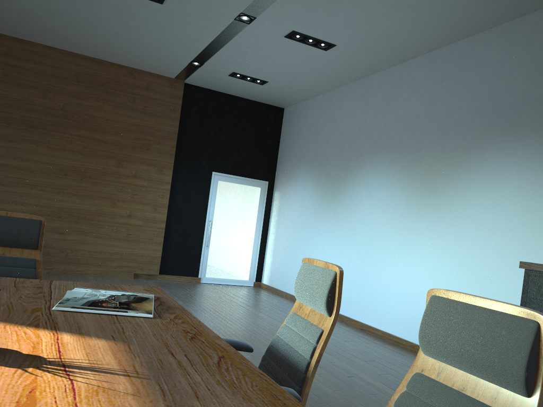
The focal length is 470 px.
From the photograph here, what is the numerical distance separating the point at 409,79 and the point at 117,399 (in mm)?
6096

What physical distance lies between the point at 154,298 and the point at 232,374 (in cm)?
117

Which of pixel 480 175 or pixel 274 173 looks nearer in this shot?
pixel 480 175

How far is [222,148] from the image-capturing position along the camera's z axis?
9151 mm

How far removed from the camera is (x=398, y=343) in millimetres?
5790

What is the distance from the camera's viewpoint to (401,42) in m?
5.78

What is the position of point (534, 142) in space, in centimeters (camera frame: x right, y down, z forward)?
(252, -80, 451)

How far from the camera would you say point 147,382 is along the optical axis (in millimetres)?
1212

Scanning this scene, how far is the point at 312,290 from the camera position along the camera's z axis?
6.49 feet

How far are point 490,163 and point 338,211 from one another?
9.22 ft

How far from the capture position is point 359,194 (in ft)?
22.8

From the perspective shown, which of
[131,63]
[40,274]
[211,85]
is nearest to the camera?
[40,274]

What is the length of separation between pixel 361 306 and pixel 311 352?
16.2ft

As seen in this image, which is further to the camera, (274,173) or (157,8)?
(274,173)

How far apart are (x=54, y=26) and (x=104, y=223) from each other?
125 inches

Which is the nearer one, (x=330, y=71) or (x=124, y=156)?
(x=330, y=71)

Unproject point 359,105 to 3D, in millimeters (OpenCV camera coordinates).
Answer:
(1359, -1848, 7231)

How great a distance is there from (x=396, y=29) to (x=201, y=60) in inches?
128

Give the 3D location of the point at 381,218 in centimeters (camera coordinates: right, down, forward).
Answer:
(151, -10, 643)

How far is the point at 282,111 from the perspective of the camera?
9.66 metres

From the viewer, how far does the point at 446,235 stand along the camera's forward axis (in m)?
5.35

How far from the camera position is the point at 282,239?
902 centimetres

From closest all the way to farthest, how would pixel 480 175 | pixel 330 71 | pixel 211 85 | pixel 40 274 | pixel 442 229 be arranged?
pixel 40 274
pixel 480 175
pixel 442 229
pixel 330 71
pixel 211 85
